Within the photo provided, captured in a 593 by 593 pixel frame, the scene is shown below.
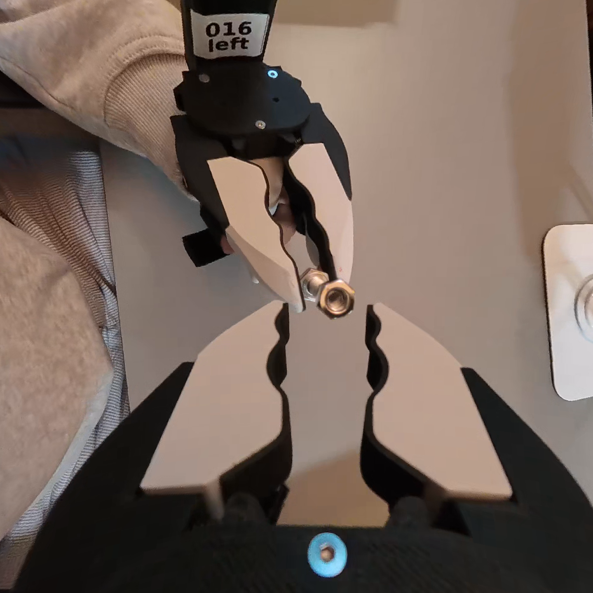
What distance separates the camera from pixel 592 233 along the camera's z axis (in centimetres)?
41.1

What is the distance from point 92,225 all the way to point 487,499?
0.420m

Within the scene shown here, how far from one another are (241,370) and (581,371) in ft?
1.637

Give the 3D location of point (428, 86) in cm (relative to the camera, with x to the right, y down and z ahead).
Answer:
(15.2, -23.4, 38.3)

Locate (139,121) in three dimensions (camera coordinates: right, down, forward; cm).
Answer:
(-11.1, -12.4, 26.5)

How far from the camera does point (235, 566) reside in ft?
0.153

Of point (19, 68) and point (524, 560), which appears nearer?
point (524, 560)

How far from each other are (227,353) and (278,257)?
0.082 m

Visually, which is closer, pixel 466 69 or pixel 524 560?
pixel 524 560

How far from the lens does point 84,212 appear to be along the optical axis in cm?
37.6

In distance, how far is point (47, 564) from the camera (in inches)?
2.07

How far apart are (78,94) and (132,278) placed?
0.443ft

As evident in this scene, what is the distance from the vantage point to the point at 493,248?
1.264 feet

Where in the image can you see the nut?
(309, 282)

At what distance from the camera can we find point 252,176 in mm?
189

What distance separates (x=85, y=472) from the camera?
0.067 m

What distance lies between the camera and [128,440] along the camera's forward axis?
0.241ft

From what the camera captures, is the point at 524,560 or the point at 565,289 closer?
the point at 524,560
